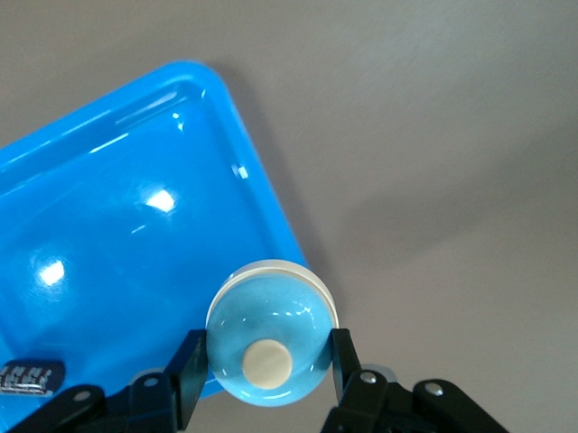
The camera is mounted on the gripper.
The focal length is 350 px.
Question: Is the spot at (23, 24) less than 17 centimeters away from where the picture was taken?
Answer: No.

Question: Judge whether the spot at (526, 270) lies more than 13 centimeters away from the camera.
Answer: Yes.

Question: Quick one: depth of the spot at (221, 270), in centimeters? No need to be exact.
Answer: 32 centimeters.

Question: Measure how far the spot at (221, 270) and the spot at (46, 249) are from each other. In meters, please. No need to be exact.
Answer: 0.16 meters.

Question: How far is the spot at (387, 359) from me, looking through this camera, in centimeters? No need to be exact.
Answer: 33 centimeters.

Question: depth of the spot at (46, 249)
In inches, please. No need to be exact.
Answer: 13 inches.

